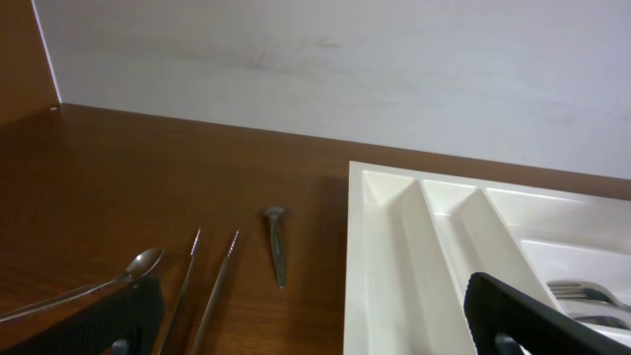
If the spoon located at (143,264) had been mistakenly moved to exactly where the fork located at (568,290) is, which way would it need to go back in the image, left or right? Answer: Left
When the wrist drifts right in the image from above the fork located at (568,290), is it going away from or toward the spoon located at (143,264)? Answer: Away from
